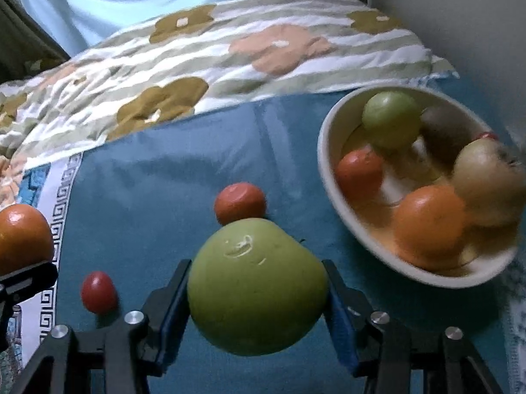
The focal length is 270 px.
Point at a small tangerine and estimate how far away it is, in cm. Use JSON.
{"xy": [240, 203], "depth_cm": 18.1}
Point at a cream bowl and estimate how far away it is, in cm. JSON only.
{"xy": [340, 202], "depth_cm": 16.6}
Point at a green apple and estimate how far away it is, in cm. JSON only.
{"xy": [256, 286], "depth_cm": 8.0}
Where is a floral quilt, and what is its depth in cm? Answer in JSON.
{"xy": [185, 64], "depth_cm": 66.6}
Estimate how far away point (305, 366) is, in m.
0.146
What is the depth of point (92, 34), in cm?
106.6
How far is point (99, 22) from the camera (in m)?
1.023
